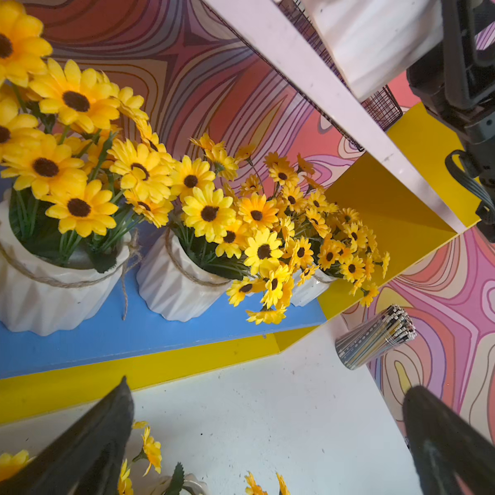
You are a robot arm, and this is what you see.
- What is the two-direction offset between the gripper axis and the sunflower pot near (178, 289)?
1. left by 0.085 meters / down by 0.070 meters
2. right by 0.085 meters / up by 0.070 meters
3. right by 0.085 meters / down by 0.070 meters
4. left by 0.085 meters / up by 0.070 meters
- 1. left by 0.085 meters / down by 0.070 meters
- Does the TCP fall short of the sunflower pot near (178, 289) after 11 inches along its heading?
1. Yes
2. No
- 2. No
